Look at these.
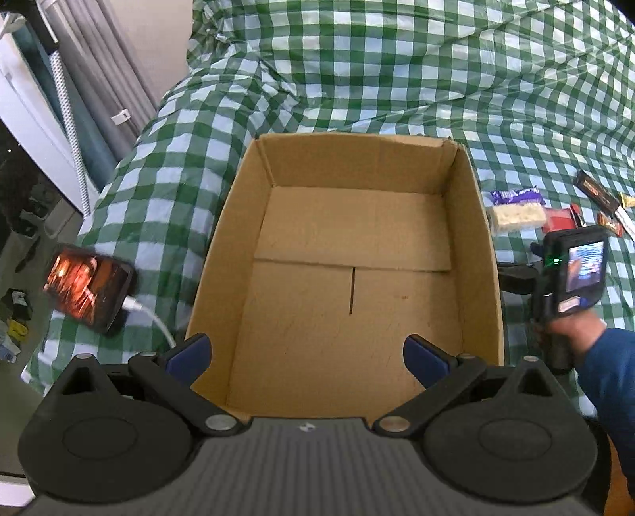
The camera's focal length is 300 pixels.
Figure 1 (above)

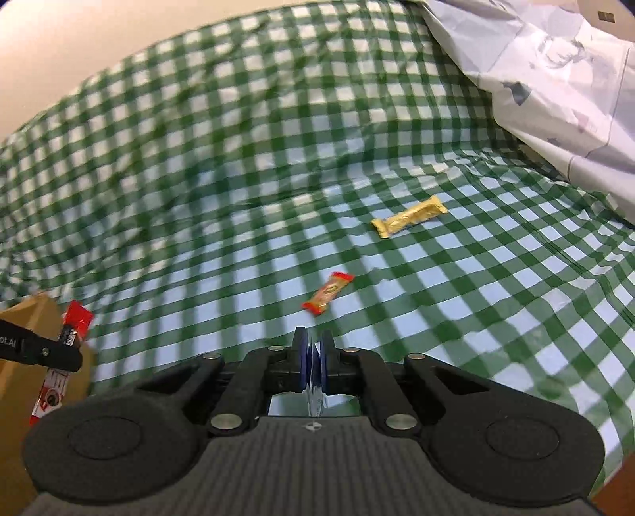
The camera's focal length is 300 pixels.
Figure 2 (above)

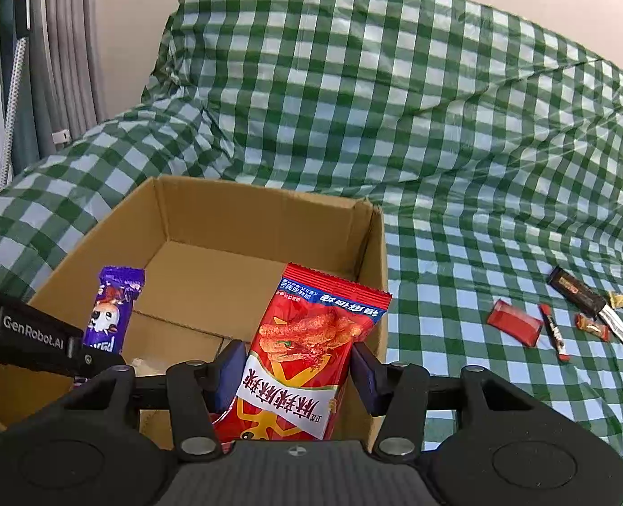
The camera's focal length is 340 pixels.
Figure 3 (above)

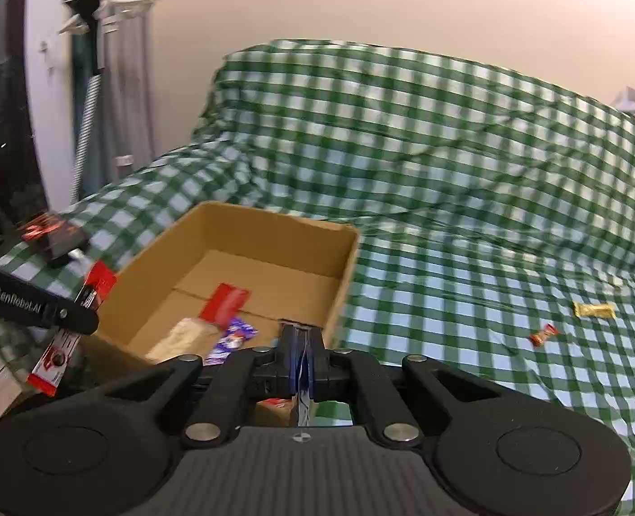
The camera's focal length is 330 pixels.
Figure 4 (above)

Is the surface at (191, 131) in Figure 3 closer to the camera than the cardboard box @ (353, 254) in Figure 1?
No

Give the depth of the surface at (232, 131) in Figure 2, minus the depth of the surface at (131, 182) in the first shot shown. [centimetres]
19.3 cm

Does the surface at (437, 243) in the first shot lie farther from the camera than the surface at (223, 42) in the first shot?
No

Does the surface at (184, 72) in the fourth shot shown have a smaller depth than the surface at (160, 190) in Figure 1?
No

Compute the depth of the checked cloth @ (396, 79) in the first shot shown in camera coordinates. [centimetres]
48.3 cm

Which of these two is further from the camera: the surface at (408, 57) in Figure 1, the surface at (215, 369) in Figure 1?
The surface at (408, 57) in Figure 1

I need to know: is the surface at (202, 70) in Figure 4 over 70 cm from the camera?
Yes

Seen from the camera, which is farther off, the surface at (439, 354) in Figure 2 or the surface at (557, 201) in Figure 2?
The surface at (557, 201) in Figure 2

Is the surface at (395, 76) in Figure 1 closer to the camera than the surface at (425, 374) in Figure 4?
No

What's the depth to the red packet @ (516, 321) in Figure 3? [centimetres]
39.1 cm

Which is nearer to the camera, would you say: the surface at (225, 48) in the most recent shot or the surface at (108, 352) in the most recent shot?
The surface at (108, 352) in the most recent shot

